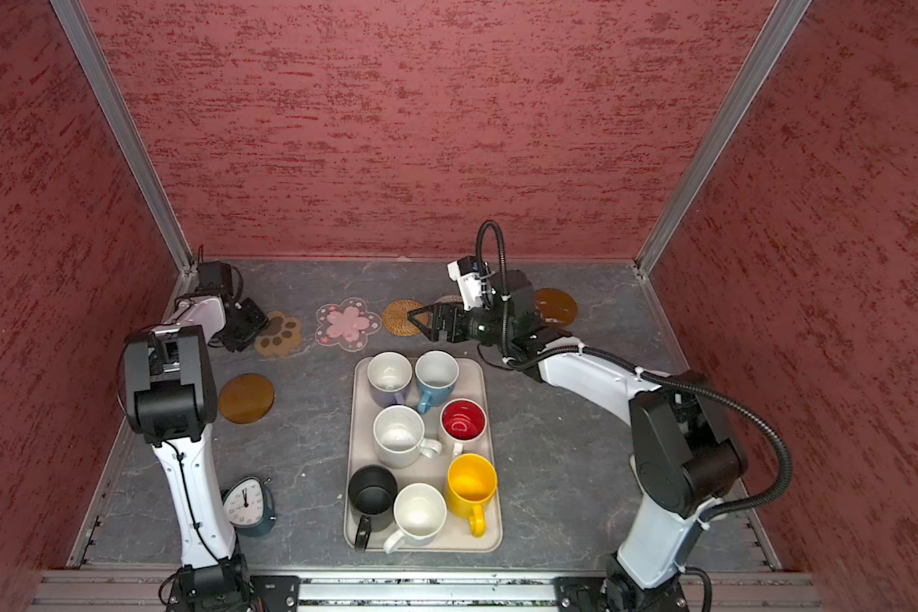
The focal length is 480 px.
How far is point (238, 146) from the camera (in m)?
1.022
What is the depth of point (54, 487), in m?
0.807
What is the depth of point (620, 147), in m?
1.015
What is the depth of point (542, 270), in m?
1.226
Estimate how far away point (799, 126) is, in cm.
80.4
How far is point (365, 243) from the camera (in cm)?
123.4
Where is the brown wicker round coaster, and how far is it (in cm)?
(395, 319), 111.4 cm
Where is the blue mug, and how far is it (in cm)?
(437, 372), 95.7 cm
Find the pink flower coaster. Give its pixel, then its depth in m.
(347, 324), 1.113 m
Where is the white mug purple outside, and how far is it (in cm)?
(389, 373), 98.9 cm
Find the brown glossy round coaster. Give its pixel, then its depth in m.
(554, 306), 1.136 m
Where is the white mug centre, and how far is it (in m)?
(399, 437), 0.926 m
